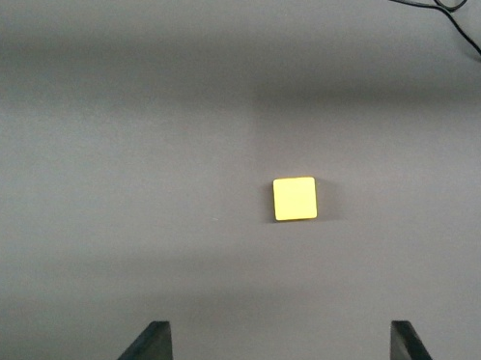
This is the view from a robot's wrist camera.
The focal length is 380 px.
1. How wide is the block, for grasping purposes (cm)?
Around 4.9 cm
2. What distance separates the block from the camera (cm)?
Around 45.7 cm
